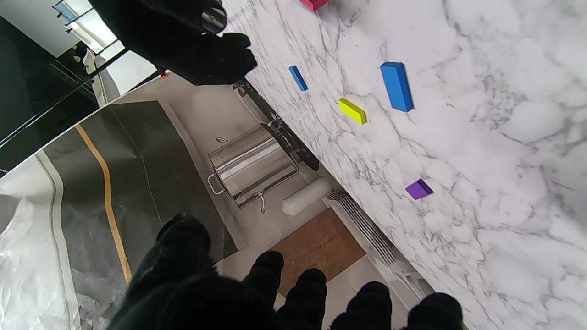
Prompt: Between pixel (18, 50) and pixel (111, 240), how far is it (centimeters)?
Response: The distance is about 491.5 cm.

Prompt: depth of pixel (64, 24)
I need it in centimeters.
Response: About 400.9 cm from the camera.

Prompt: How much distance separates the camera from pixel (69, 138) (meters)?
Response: 1.012 m.

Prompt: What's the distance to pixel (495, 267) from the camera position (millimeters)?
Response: Roughly 276 mm.

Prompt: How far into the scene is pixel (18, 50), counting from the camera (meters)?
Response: 3.634 m or so.

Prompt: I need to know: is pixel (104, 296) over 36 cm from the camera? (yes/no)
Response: yes

